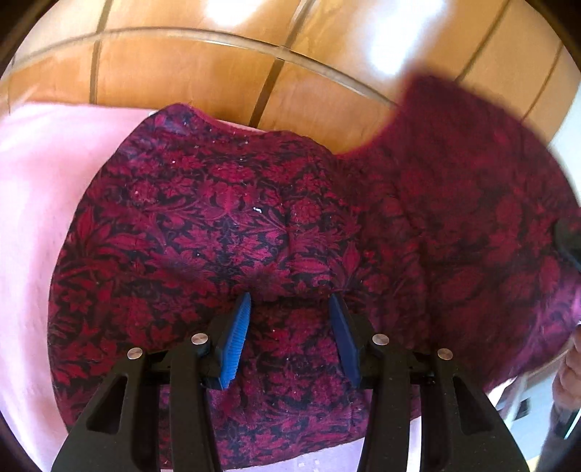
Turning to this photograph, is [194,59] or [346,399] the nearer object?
[346,399]

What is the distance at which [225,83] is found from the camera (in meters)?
0.330

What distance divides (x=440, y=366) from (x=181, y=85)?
49.6 cm

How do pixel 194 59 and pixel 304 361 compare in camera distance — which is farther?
pixel 194 59

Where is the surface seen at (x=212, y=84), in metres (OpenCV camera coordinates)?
(-0.144, -0.294, 0.326)

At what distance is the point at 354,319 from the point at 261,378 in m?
0.069

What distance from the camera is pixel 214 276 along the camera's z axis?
141mm

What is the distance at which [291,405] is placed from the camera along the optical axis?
0.110 metres

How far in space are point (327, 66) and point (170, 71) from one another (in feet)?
0.973

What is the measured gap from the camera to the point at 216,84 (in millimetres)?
327

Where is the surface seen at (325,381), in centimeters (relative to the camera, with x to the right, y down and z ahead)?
(2.3, 9.1, 12.5)

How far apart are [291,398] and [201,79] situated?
473mm

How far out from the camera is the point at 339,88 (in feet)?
1.201

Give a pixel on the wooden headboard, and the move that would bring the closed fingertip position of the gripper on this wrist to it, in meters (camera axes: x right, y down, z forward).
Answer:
[182, 73], offset (-0.198, -0.347, 0.160)

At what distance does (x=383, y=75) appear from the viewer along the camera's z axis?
0.339 metres

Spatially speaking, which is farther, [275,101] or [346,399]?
[275,101]

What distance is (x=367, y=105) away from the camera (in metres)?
0.398

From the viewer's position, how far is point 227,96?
0.352 meters
